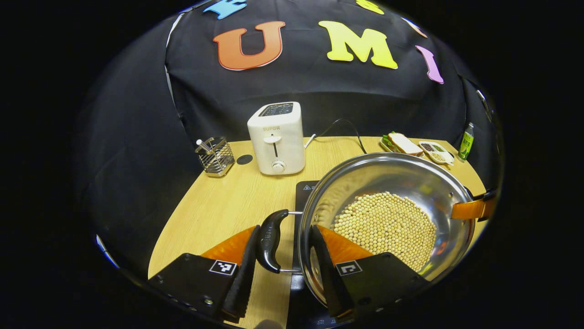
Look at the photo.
In the real scene, the point at (x=394, y=140) and the point at (x=204, y=82) are separated by 770 mm, point to point.
The distance from the camera to the point at (x=271, y=192) is 317 mm.
Between the point at (x=394, y=140) and the point at (x=265, y=130), the one closer to the camera is the point at (x=265, y=130).
The point at (x=193, y=103) sits 486 mm from the camera.
